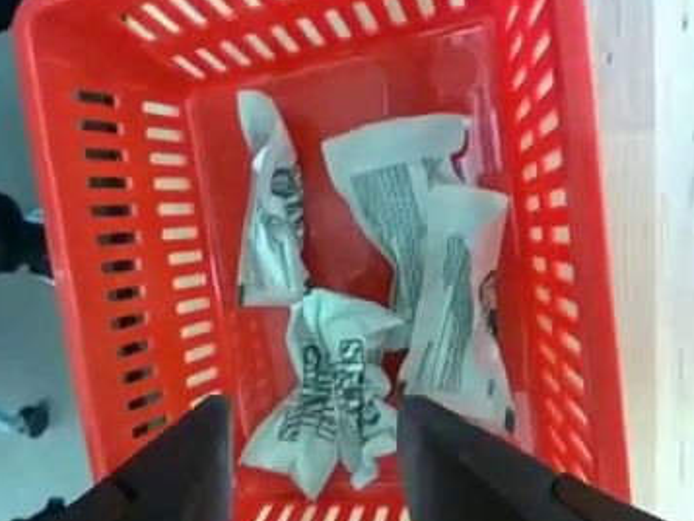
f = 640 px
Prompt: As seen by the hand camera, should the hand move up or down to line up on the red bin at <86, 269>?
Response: Up, as the camera sees it.

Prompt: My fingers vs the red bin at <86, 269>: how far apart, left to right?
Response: That's 53 millimetres to the left.

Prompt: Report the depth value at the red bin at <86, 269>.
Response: The depth is 149 millimetres.

